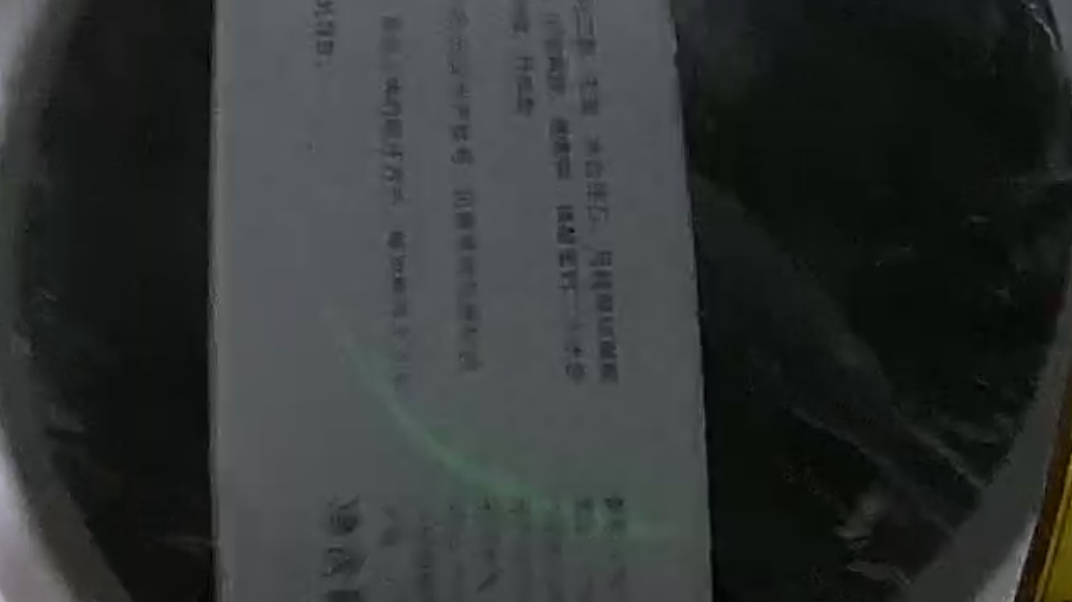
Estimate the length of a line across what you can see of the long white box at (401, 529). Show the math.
Actual size ≈ 4.4 cm
Endpoints: (216, 534), (706, 522)
Size in pixels = √((706 - 216)² + (534 - 522)²) = 490 px
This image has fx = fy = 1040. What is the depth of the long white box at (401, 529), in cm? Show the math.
Distance from the camera = focal length · actual size / size in pixels = 1040 · 4.4 / 490 = 9.3 cm
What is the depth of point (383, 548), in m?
0.089
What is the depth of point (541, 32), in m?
0.095
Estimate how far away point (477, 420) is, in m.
0.091
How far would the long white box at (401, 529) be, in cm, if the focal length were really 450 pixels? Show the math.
Distance from the camera = focal length · actual size / size in pixels = 450 · 4.4 / 490 = 4.0 cm
